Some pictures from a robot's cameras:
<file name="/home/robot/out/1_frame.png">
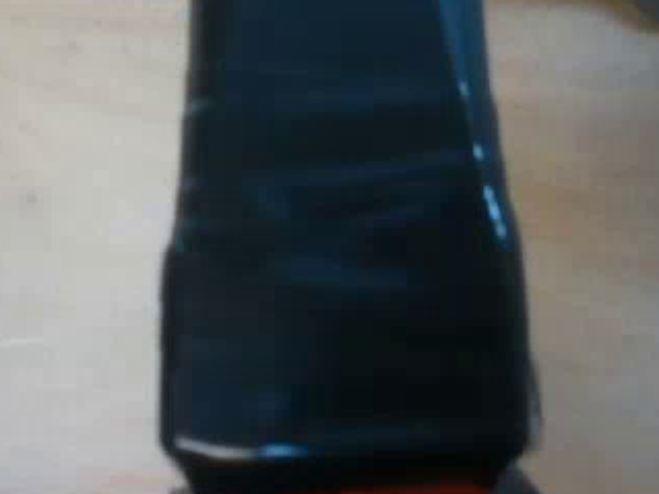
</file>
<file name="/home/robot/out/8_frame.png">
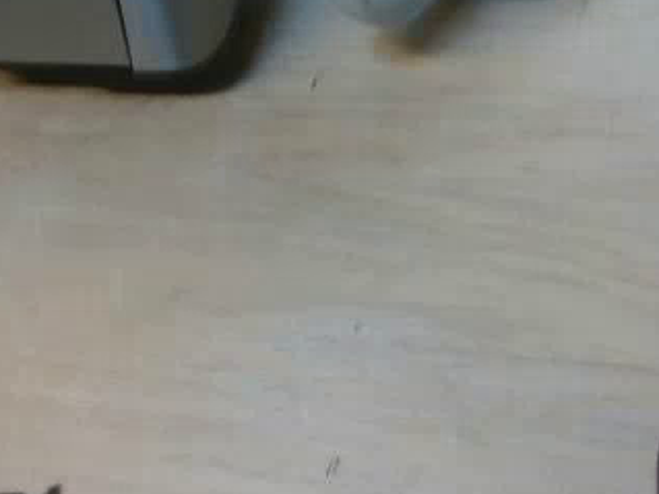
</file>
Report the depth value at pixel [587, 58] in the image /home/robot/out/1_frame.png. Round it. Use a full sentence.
Relative to the camera, pixel [587, 58] in the image /home/robot/out/1_frame.png sits at a depth of 27 cm.

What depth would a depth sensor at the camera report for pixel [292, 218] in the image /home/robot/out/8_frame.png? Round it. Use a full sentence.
From where the picture was taken, pixel [292, 218] in the image /home/robot/out/8_frame.png is about 34 cm away.

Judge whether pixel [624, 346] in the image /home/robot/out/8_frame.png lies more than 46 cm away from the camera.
No.

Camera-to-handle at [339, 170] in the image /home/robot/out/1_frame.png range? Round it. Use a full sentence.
The estimated depth of the handle at [339, 170] in the image /home/robot/out/1_frame.png from the camera is 9 cm.

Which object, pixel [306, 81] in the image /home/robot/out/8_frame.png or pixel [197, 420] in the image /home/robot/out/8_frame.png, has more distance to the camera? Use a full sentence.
Ranking pixel [306, 81] in the image /home/robot/out/8_frame.png and pixel [197, 420] in the image /home/robot/out/8_frame.png by depth, the farther comes out as pixel [306, 81] in the image /home/robot/out/8_frame.png.

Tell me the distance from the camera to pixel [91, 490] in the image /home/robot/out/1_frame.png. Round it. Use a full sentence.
The range from the camera to pixel [91, 490] in the image /home/robot/out/1_frame.png is 26 cm.

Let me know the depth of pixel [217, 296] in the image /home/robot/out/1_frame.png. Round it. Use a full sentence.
Judging by eye, pixel [217, 296] in the image /home/robot/out/1_frame.png is 9 cm from the camera.

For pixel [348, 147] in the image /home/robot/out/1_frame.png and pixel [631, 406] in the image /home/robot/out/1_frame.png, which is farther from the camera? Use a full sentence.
Out of pixel [348, 147] in the image /home/robot/out/1_frame.png and pixel [631, 406] in the image /home/robot/out/1_frame.png, the one further from the camera is pixel [631, 406] in the image /home/robot/out/1_frame.png.

